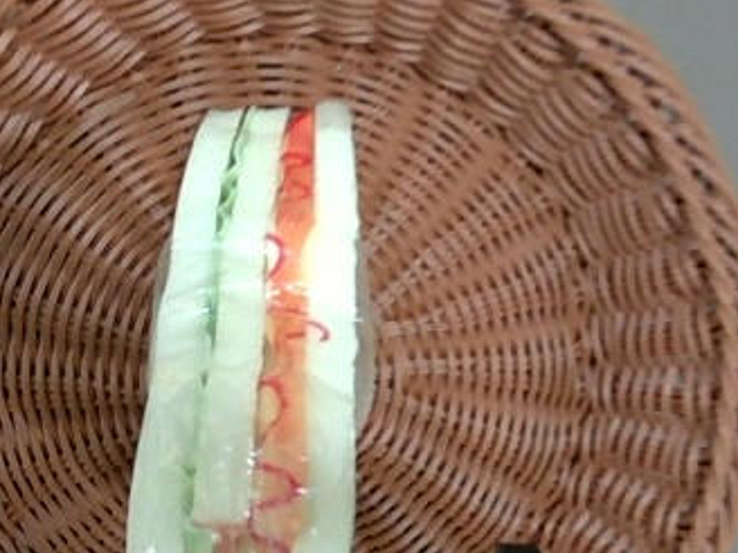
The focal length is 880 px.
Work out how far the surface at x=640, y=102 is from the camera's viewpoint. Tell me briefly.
Roughly 25.5 cm.
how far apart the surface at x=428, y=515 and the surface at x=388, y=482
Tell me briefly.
Approximately 1.9 cm.
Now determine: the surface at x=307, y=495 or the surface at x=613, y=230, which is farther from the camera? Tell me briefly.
The surface at x=613, y=230 is the farther one.
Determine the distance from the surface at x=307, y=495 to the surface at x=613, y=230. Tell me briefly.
Around 15.0 cm, point to point.
